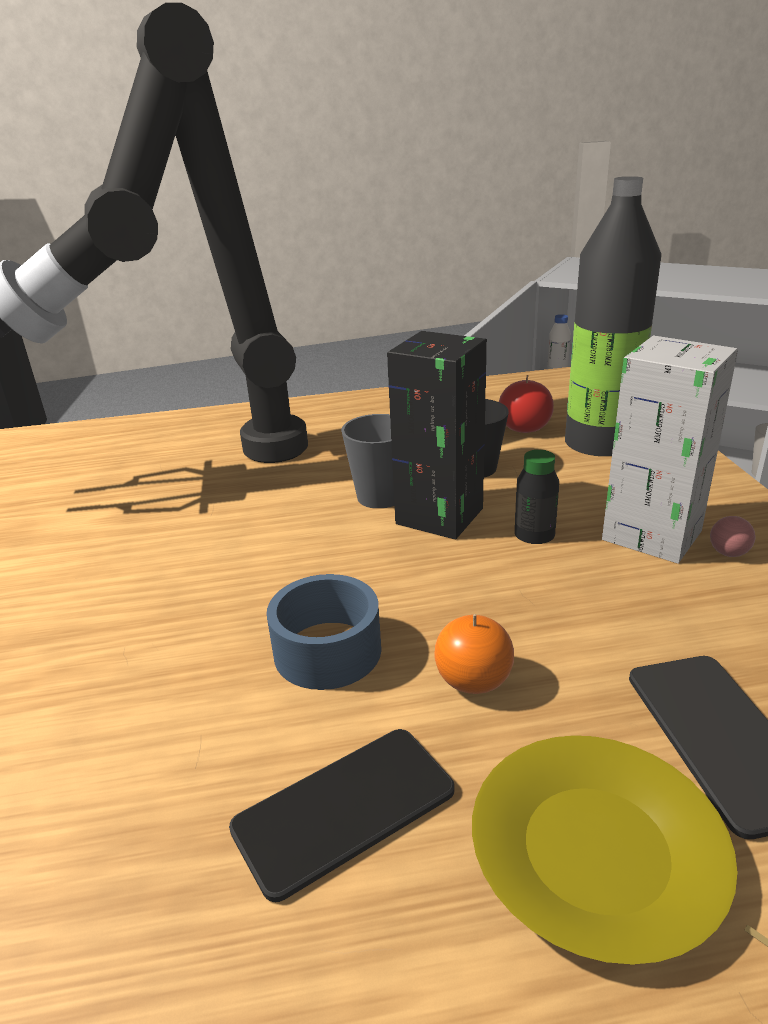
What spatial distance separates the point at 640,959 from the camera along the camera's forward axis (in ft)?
1.291

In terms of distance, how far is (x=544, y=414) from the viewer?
3.139 ft

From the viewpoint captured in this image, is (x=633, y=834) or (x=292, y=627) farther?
(x=292, y=627)

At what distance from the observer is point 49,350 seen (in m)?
3.825

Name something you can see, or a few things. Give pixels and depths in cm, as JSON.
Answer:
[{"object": "bottle", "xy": [537, 498], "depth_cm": 73.7}, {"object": "box", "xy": [438, 431], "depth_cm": 72.4}]

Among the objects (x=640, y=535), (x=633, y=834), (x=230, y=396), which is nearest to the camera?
(x=633, y=834)

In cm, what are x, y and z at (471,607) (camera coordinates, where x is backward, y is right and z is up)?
(-68.1, 8.0, -8.7)

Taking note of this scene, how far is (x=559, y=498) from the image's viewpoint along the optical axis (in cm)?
84.1

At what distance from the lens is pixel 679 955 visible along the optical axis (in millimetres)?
394

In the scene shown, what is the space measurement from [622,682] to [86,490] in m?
0.660

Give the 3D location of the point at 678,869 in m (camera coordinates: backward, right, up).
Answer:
(-0.448, 0.177, -0.214)

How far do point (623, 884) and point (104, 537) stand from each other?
0.615 meters

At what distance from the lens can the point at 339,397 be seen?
3.708 feet

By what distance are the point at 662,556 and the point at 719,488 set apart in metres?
0.170

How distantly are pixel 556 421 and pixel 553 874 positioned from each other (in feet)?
2.216

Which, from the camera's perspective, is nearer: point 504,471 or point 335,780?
point 335,780

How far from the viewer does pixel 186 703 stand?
595mm

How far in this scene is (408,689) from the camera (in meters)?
0.596
